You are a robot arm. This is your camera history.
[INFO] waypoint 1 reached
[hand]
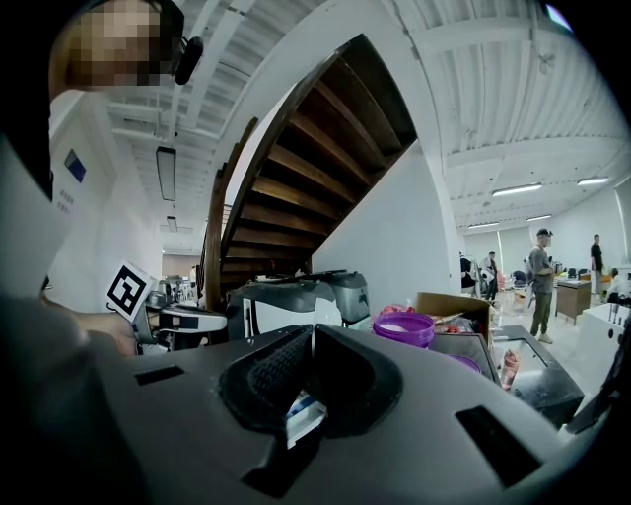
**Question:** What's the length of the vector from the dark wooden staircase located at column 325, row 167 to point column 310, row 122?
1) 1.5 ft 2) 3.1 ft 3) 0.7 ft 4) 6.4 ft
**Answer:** 1

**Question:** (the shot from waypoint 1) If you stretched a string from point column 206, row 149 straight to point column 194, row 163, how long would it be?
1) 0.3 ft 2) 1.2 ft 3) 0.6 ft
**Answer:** 2

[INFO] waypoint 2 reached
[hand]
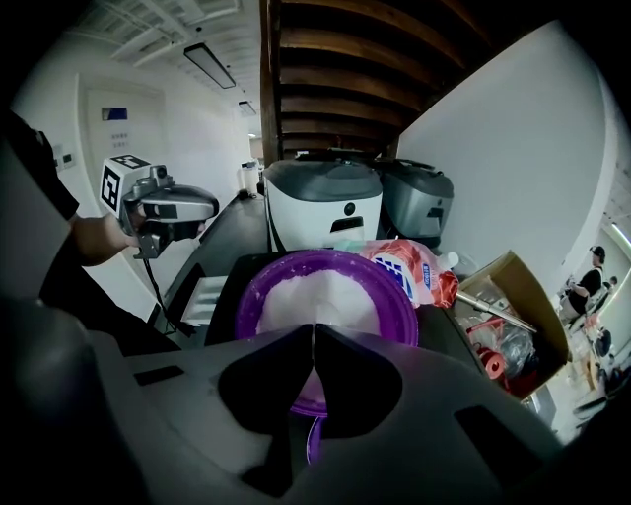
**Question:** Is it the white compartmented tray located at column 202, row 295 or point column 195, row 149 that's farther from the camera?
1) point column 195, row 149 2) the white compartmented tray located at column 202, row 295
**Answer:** 1

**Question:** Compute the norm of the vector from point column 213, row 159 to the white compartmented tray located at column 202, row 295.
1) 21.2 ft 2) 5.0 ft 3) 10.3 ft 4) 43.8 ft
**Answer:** 3

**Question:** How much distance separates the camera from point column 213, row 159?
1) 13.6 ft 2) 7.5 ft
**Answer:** 2

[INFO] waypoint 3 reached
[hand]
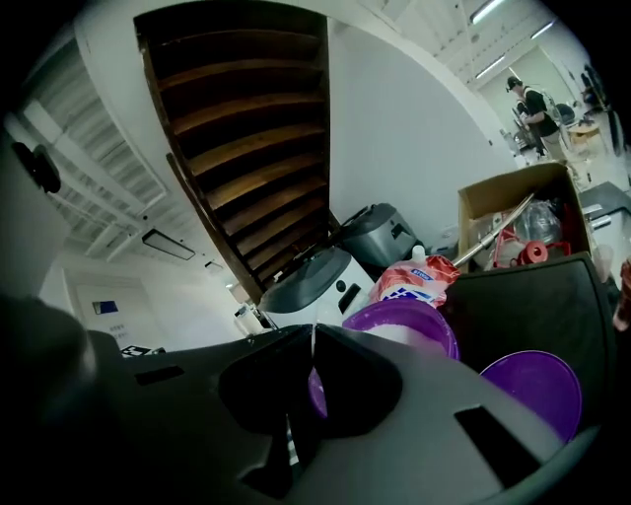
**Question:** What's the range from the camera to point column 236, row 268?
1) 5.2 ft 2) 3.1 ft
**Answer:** 1

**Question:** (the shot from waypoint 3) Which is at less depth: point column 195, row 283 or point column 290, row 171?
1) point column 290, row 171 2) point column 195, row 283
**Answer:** 1

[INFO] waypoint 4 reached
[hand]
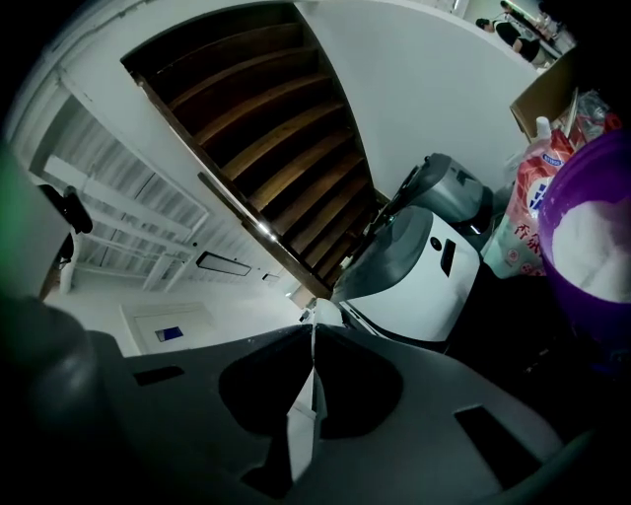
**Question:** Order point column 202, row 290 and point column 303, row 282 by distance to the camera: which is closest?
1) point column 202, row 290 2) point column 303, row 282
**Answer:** 2

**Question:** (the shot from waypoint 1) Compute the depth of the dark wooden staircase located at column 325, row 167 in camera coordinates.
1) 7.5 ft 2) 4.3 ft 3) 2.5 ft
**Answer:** 2

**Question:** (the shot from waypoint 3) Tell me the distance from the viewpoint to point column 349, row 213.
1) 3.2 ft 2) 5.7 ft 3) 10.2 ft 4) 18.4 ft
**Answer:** 2

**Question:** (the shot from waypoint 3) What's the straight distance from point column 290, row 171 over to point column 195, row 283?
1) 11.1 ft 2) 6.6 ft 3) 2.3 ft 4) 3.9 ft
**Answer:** 1

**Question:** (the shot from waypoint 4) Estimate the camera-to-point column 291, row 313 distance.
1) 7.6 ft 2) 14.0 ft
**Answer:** 2

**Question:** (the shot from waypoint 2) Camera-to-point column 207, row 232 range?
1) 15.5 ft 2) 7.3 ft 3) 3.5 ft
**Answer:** 2

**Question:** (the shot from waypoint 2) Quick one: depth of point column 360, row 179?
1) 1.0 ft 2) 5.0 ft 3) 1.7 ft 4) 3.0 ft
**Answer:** 3

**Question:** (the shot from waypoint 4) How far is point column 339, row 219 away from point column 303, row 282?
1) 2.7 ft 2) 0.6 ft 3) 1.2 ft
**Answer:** 1

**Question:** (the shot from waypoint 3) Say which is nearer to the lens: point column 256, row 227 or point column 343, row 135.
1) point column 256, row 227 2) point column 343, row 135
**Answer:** 2

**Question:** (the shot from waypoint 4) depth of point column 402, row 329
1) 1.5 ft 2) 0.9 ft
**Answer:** 1

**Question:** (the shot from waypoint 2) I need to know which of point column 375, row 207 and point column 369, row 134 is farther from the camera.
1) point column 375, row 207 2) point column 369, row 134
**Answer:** 2

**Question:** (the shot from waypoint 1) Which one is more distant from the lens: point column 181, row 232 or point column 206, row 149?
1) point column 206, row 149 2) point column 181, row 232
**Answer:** 2

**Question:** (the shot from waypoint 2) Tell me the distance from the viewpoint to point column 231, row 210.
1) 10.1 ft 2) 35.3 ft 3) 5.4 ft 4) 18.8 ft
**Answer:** 1

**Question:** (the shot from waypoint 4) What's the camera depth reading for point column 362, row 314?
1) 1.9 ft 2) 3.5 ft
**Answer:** 1

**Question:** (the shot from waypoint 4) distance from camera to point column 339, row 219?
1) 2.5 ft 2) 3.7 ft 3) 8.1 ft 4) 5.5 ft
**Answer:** 4

